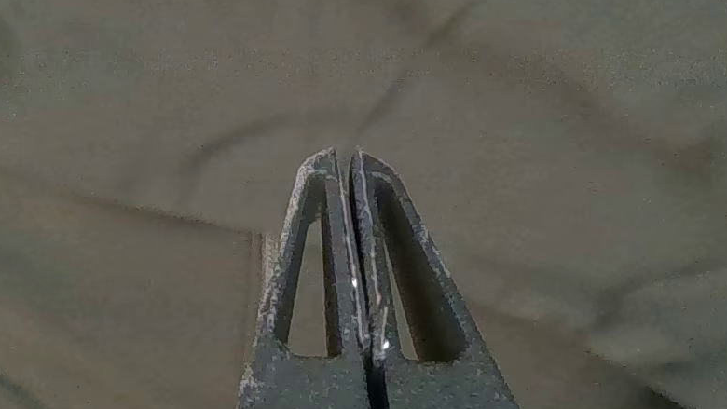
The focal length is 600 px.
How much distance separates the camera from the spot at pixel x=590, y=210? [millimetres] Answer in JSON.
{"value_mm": 232}
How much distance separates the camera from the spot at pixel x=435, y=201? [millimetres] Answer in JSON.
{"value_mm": 248}
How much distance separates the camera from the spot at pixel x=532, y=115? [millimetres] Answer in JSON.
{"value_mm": 228}
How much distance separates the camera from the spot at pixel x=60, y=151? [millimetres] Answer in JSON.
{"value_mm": 285}
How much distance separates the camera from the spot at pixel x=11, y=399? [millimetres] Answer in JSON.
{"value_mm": 351}
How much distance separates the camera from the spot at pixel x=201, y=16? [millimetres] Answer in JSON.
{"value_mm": 249}
